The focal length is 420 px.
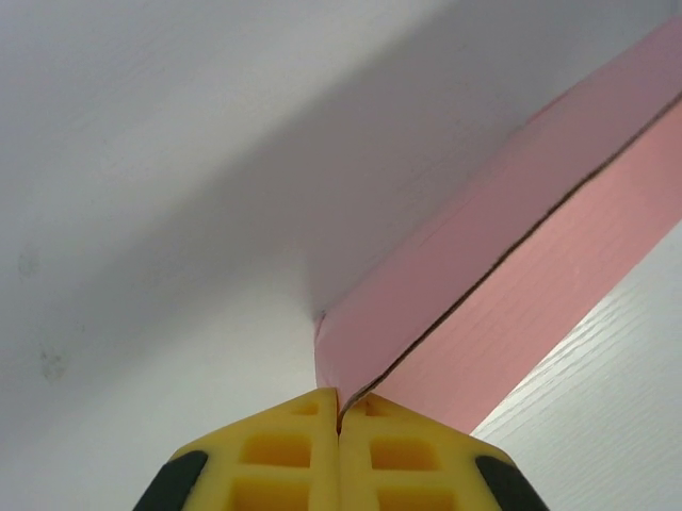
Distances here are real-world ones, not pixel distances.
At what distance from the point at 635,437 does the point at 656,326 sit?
2.30 inches

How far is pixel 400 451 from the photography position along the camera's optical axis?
71 mm

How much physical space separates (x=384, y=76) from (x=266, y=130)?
68 mm

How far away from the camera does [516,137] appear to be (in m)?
0.214

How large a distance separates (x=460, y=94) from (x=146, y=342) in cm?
20.8

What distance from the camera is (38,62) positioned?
8.50 inches

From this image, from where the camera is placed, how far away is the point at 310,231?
0.215 m

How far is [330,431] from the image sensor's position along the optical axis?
7.1cm

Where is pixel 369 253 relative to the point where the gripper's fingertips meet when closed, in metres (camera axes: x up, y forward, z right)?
(0.035, 0.123, 0.014)

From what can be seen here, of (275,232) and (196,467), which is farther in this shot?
(275,232)

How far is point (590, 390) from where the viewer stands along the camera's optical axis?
21.5 centimetres

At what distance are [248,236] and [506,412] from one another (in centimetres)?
16.0

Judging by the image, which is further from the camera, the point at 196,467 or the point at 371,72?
the point at 371,72

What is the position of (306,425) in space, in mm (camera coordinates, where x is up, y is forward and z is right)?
(-30, 73, -6)

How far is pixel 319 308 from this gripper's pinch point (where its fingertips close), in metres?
0.121

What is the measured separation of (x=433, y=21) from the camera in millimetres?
222

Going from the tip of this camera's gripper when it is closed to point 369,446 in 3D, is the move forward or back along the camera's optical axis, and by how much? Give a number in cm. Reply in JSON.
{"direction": "back", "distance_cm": 2.5}

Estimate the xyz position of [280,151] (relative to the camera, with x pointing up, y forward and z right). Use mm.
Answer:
(54, 217, -30)

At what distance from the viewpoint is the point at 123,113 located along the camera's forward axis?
21.6 cm

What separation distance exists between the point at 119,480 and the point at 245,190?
6.30 inches

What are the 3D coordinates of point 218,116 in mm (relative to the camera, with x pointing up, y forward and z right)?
(72, 217, -62)

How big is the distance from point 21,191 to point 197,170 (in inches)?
3.58

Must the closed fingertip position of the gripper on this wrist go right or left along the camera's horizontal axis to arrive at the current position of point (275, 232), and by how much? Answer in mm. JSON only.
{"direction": "left", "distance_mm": 34}

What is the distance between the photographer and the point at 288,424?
0.073 metres

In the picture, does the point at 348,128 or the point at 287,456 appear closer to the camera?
the point at 287,456
